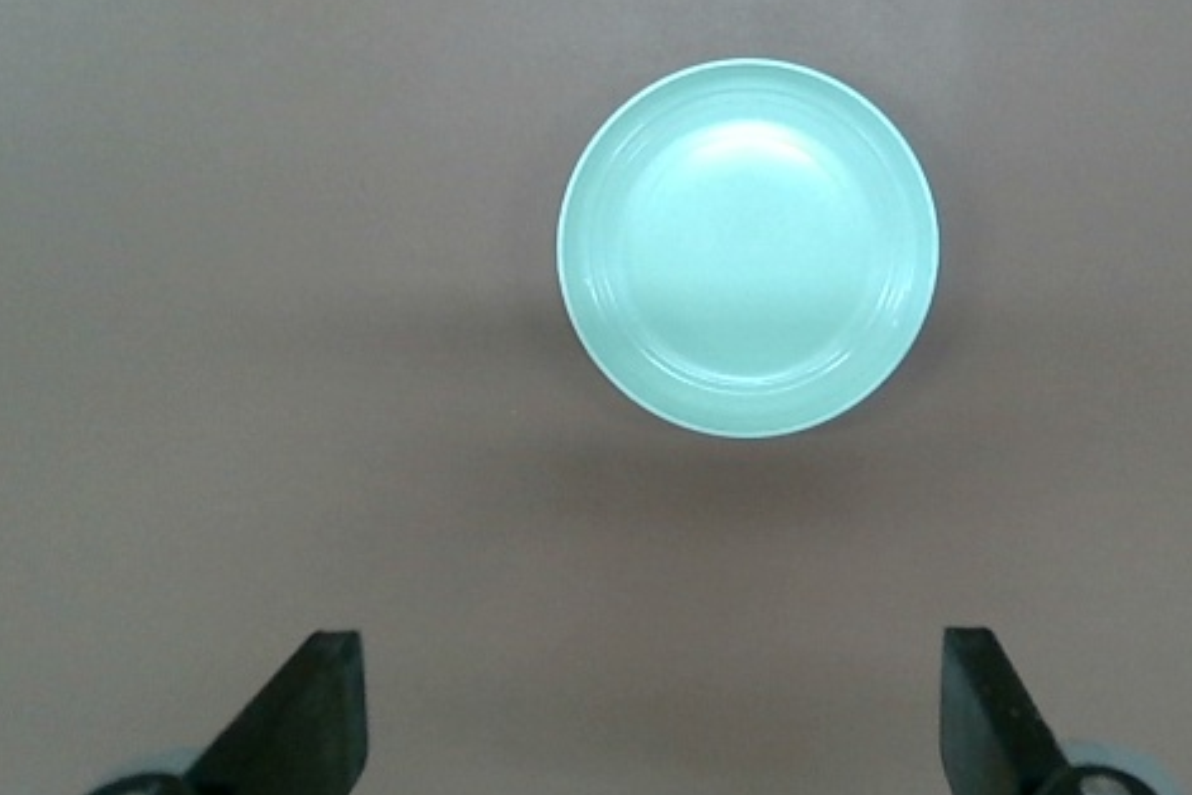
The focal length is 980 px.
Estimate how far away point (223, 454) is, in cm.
55.2
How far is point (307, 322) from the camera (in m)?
0.541
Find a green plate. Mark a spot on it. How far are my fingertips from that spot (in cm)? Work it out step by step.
Where the fingertips would meet: pixel (655, 650), depth ≈ 16.4 cm
Green plate: pixel (750, 249), depth ≈ 52.9 cm
Ahead = object depth − fingertip depth = 52.9 − 16.4 = 36.5 cm
Right of the fingertips ≈ 2.8 cm
Down from the fingertips ≈ -7.8 cm
Total distance = √(ahead² + right² + down²) = √(36.5² + 2.8² + (-7.8)²) = 37.4 cm
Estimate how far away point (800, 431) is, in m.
0.547
